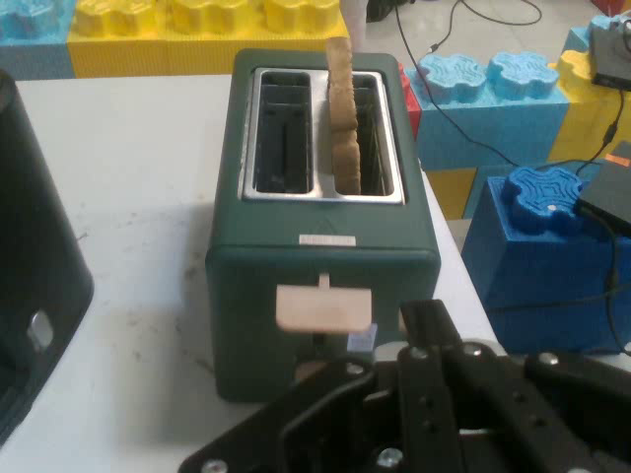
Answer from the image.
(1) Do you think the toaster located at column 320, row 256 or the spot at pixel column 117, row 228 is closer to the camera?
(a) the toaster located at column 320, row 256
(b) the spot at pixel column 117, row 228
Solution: a
